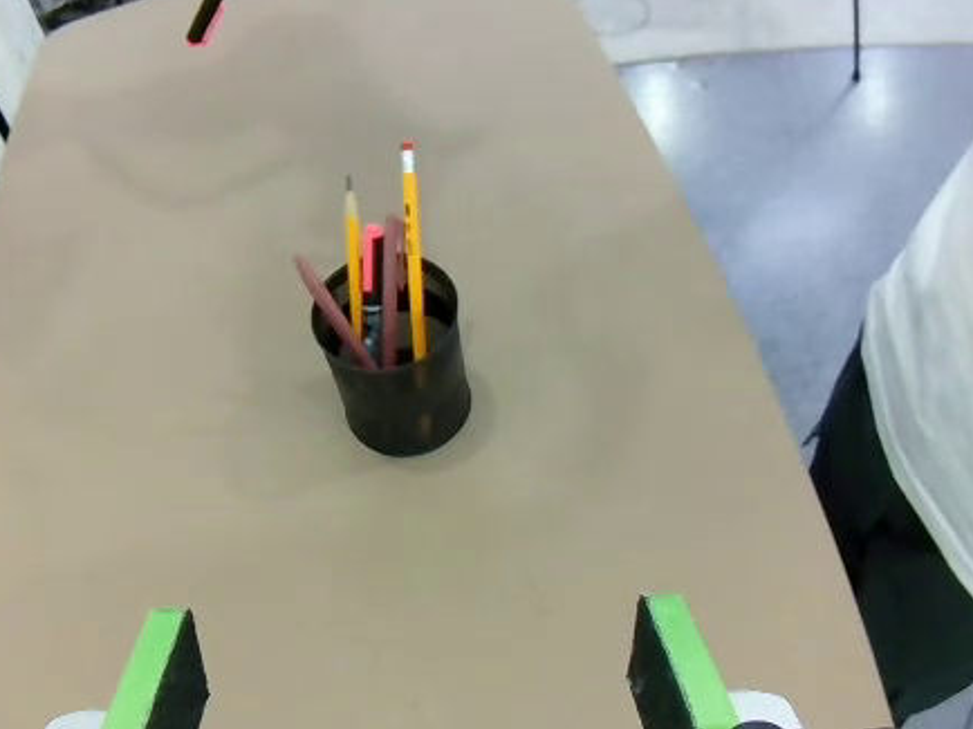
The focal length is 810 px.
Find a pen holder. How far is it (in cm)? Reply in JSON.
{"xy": [406, 409], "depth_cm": 46.7}
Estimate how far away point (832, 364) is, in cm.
154.0
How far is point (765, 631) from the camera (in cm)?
41.3
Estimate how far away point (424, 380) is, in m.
0.447
